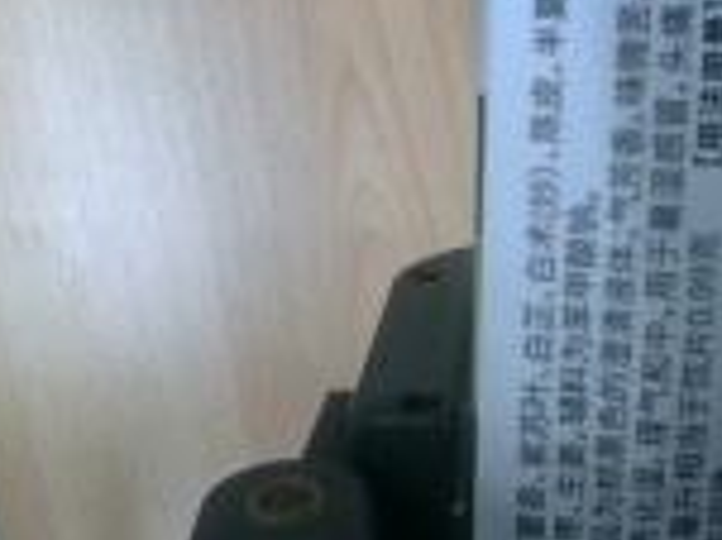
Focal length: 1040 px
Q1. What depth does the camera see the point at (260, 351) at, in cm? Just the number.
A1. 31.4

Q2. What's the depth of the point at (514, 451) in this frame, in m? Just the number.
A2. 0.072

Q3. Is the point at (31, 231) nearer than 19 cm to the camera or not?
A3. No.

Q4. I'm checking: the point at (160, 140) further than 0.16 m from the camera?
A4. Yes.

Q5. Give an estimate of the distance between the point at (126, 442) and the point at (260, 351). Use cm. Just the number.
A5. 4.9

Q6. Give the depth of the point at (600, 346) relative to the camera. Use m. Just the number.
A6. 0.069

